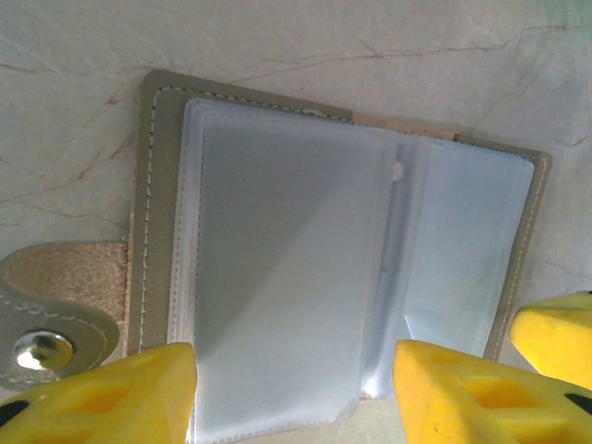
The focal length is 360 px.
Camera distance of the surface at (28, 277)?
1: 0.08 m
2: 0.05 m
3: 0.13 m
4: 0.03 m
1
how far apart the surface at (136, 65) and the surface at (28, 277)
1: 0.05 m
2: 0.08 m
1
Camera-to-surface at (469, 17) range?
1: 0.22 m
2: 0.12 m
2
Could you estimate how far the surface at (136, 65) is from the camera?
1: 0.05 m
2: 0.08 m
2
